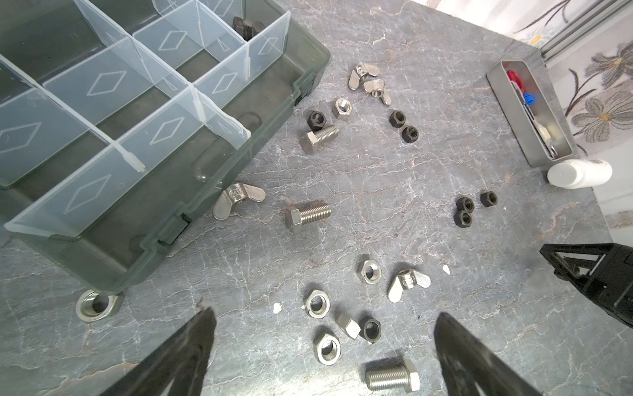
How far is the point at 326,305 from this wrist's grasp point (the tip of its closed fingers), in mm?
137

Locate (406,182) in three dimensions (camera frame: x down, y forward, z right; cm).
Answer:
(-1.6, 30.9, 11.6)

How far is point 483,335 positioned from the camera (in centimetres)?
28.1

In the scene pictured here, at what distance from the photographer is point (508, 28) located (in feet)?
1.790

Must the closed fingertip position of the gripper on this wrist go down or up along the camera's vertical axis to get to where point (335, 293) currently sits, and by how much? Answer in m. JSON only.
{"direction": "down", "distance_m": 0.048}

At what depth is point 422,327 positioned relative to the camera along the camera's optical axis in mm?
260

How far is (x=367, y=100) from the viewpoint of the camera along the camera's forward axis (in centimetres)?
32.9

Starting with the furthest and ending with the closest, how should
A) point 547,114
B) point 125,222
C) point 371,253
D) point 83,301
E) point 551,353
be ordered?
1. point 547,114
2. point 551,353
3. point 371,253
4. point 125,222
5. point 83,301

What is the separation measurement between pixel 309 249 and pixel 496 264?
27.9 centimetres

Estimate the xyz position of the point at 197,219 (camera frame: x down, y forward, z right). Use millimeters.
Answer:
(22, 217, -124)

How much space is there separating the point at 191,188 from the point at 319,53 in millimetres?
207

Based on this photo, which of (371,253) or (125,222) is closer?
(125,222)

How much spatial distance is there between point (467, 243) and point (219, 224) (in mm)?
325

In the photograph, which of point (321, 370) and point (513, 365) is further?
point (513, 365)

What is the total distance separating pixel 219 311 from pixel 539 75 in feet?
2.537

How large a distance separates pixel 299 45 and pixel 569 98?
71.7 centimetres

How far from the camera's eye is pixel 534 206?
382mm

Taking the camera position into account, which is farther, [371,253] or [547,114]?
[547,114]

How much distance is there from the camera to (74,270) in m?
0.146

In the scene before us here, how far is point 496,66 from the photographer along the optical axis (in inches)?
16.83

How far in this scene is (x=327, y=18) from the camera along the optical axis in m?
0.350

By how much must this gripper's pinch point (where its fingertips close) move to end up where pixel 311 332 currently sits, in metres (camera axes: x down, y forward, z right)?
(0.077, 0.128, -0.012)

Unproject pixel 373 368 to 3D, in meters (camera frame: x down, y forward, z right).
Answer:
(0.169, 0.231, 0.052)

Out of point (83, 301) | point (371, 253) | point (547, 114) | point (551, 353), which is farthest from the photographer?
point (547, 114)

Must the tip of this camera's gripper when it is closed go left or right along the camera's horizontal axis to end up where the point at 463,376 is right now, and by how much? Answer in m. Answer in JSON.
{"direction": "right", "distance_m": 0.049}

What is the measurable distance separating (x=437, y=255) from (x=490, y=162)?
201mm

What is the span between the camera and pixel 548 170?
1.386ft
